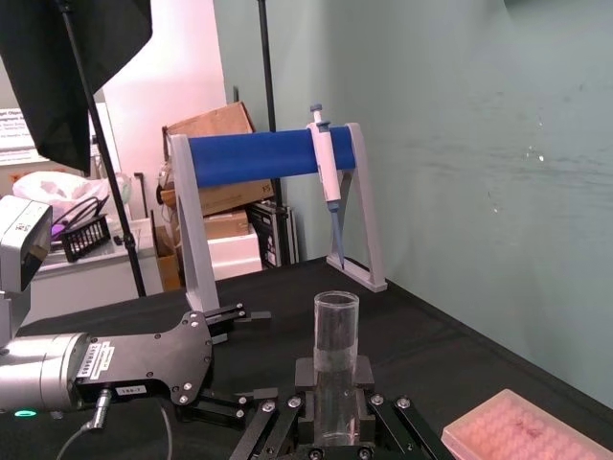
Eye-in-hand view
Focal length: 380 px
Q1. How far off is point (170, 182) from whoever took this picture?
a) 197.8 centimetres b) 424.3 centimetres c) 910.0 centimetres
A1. a)

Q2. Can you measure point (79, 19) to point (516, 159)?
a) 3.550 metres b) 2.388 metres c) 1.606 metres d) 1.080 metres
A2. d)

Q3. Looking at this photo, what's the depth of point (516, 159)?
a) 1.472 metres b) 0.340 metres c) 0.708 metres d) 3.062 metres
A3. c)

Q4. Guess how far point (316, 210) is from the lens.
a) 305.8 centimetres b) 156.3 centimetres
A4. b)

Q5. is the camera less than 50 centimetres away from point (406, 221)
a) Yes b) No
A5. b)

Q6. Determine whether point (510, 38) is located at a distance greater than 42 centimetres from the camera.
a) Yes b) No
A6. a)

